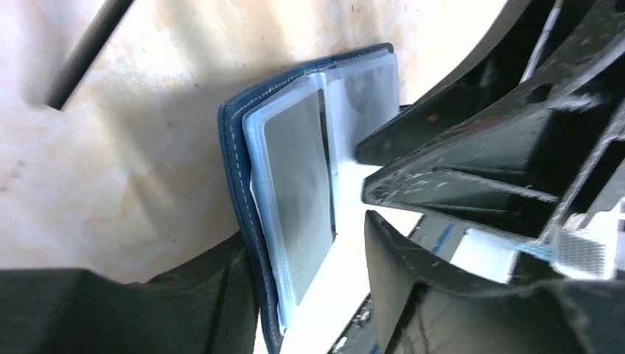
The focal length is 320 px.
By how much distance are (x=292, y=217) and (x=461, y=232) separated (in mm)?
346

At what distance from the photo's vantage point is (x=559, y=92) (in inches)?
4.14

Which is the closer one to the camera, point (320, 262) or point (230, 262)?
point (230, 262)

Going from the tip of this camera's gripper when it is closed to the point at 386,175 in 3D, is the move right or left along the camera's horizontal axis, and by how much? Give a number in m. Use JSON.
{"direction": "right", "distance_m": 0.030}

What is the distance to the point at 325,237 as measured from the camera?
16.5 cm

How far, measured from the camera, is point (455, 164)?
13.4 centimetres

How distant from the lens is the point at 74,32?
0.086 metres

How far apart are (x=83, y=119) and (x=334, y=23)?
121mm

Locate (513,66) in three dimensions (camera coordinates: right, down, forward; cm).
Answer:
(9.3, -5.3, 15.1)

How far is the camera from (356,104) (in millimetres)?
170

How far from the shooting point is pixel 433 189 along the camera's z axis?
0.464 ft

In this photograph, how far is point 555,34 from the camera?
14.0cm

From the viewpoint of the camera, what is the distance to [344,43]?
0.172 meters

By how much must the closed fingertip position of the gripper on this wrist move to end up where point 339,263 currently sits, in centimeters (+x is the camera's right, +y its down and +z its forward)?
(1.4, 3.9, 6.4)

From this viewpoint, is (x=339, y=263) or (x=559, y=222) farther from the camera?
(x=339, y=263)

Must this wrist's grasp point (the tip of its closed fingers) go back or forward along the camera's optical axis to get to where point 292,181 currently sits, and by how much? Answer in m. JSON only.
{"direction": "back", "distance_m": 0.025}

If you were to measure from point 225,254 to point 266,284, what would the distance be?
0.027 metres

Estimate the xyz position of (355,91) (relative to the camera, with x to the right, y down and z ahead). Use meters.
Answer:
(0.020, -0.045, 0.168)

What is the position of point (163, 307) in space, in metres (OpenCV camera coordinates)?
(-0.024, 0.020, 0.048)

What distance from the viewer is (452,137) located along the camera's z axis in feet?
0.428

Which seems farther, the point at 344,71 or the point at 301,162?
the point at 344,71

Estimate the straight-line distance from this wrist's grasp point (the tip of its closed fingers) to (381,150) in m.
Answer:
0.056

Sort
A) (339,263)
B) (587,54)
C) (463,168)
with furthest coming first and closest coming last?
1. (339,263)
2. (463,168)
3. (587,54)

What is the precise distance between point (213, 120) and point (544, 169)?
0.448 feet

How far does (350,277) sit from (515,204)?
0.124m

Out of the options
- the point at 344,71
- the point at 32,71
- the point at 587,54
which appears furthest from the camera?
the point at 344,71

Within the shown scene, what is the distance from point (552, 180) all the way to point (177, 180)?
0.483 ft
